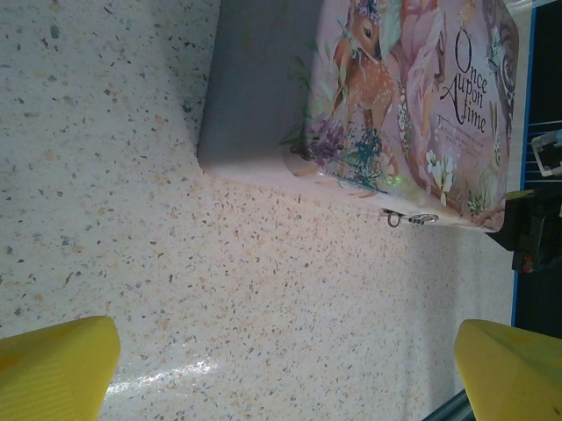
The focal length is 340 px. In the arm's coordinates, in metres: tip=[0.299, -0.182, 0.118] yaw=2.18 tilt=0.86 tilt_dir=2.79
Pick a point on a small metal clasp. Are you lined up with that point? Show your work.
Small metal clasp: pixel (413, 219)
Spot straight below the gripper: (139, 274)
Offset right in the picture: about 0.139 m
Offset up in the picture: about 0.026 m
Picture right, in the arm's axes = (cos(yaw), sin(yaw)) = (cos(2.18), sin(2.18)) = (-0.572, 0.820)
Picture up, in the arm's axes = (-sin(yaw), cos(yaw)) = (-0.820, -0.572)
Move = offset right * picture right + offset up * picture up = 0.139 * (-0.572, 0.820) + 0.026 * (-0.820, -0.572) = (-0.101, 0.099) m
Goal = tip + move = (0.299, -0.182) + (-0.101, 0.099) = (0.198, -0.083) m
Length of the move = sqrt((-0.101)^2 + 0.099^2) = 0.141 m
Lined up (within 0.02 m)? 0.141 >= 0.02, so no
